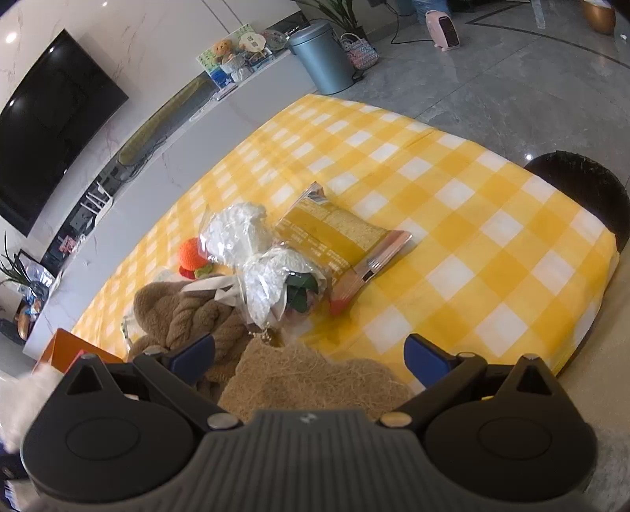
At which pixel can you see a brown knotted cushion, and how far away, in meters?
(185, 311), 0.215 meters

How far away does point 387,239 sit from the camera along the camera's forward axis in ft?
0.742

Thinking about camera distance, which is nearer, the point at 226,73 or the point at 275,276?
the point at 275,276

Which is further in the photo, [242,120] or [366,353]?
[242,120]

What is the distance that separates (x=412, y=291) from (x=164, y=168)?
156.4 cm

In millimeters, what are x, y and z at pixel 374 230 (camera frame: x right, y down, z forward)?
(51, -27, 231)

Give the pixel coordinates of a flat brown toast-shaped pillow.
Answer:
(315, 382)

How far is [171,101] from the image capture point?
1.391 m

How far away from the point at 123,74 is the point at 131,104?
0.202 metres

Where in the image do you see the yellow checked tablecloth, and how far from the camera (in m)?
(453,221), 0.224 m

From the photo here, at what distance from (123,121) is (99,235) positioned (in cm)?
68.3

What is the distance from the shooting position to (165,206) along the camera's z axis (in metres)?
1.527

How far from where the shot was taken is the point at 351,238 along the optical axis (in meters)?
0.232

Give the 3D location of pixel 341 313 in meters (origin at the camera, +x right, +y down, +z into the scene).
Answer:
(0.024, 0.038, 0.230)

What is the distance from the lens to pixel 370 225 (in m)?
0.236

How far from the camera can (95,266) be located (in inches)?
58.89

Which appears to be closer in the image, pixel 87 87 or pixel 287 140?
pixel 287 140

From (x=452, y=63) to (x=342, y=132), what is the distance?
3.963ft

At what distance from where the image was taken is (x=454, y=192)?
237 millimetres

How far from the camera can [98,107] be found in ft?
3.642
